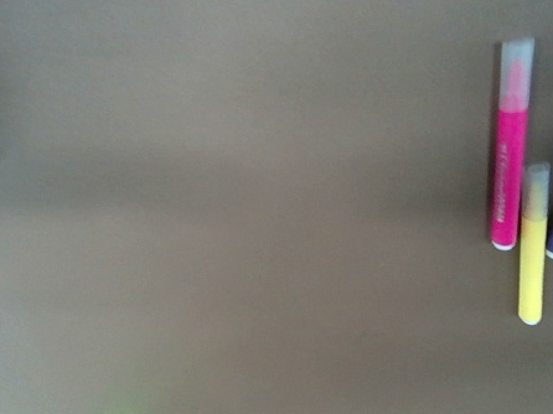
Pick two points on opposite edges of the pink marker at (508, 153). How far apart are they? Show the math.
Physical span ≈ 12.9 cm
Endpoints: (501, 249), (518, 39)
Span in pixels = √((518 - 501)² + (249 - 39)²) = 211 px
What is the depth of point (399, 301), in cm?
36.8
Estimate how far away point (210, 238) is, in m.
0.34
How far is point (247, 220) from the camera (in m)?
0.33
